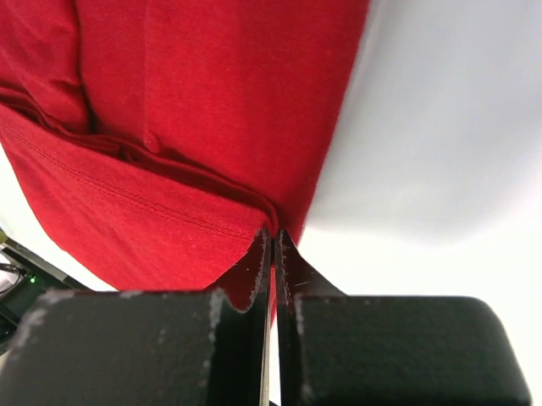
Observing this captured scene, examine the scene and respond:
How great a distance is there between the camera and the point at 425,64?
0.11 metres

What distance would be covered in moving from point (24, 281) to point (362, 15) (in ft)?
1.88

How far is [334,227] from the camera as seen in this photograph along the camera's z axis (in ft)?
0.54

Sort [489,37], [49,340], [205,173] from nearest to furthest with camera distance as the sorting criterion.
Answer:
[49,340] → [489,37] → [205,173]

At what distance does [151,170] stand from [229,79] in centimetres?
9.0

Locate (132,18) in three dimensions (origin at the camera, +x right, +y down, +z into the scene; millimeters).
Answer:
(-70, -93, 165)

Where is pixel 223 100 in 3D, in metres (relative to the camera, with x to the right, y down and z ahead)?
(-0.023, -0.050, 0.159)

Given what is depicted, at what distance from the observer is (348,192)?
149 mm

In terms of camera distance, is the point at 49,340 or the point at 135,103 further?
the point at 135,103

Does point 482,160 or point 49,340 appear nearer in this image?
point 49,340

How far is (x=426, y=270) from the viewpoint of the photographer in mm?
154

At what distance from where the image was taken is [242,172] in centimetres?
18.1

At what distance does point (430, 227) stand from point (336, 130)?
58 mm

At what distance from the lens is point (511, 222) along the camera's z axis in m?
0.12

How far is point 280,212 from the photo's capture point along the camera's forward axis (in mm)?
183

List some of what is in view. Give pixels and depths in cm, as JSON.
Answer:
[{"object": "red cloth", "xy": [187, 111], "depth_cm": 17.3}]

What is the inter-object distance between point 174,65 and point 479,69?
130 millimetres

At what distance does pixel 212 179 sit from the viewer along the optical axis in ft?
0.64
